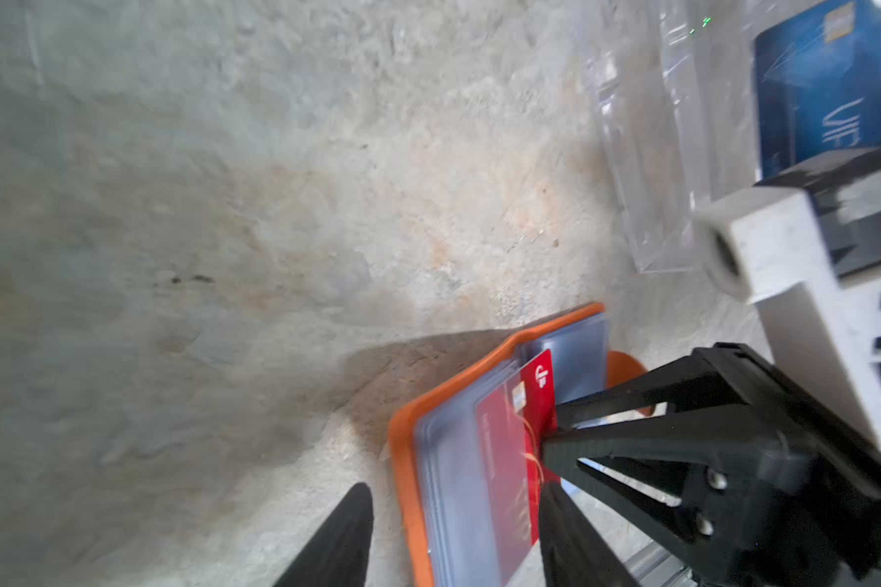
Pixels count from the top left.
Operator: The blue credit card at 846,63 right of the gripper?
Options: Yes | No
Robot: Yes
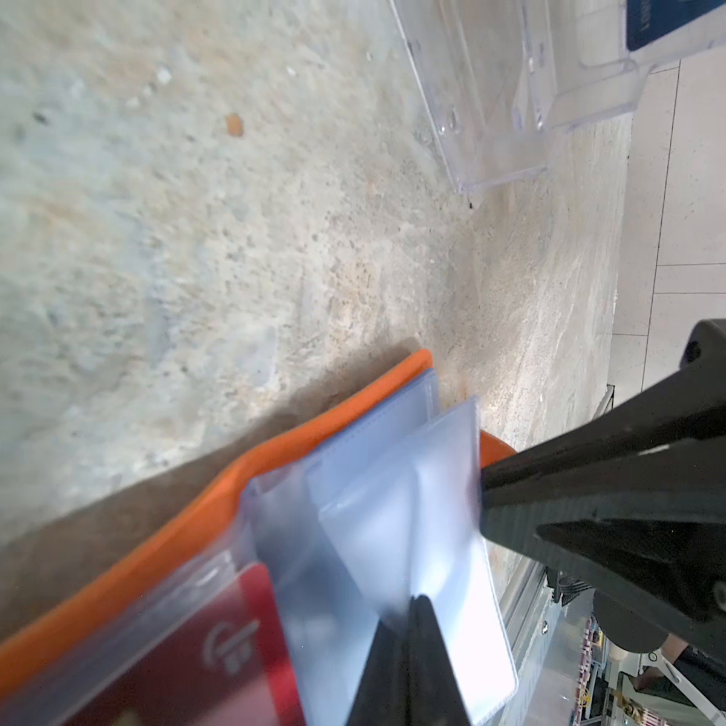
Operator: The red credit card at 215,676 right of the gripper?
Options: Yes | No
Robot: No
